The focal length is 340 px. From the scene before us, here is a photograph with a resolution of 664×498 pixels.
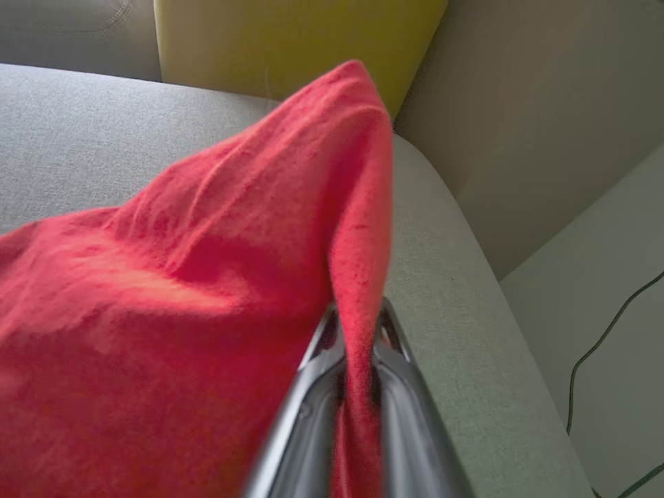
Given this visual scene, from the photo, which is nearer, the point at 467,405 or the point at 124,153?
the point at 467,405

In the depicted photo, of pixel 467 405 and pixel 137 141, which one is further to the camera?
pixel 137 141

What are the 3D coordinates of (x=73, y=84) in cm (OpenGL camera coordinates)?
(-21.1, 13.4, -28.7)

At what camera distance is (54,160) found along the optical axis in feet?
0.748

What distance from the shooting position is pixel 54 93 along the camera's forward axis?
27.2cm

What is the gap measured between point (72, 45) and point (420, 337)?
490 millimetres

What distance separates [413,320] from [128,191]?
8.17 inches

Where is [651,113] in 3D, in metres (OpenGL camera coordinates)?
(0.348, 0.148, -0.342)

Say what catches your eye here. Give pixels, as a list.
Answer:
- garment (152, 290)

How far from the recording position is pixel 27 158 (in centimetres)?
22.3

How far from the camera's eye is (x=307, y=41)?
357 mm

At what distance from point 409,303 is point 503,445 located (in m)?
0.104

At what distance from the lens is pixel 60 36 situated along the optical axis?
39.0 cm

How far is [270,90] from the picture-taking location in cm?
39.6

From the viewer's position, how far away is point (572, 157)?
39.8 cm

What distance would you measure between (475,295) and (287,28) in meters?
0.313

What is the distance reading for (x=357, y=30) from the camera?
1.161 feet

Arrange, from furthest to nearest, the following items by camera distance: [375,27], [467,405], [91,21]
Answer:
[91,21], [375,27], [467,405]
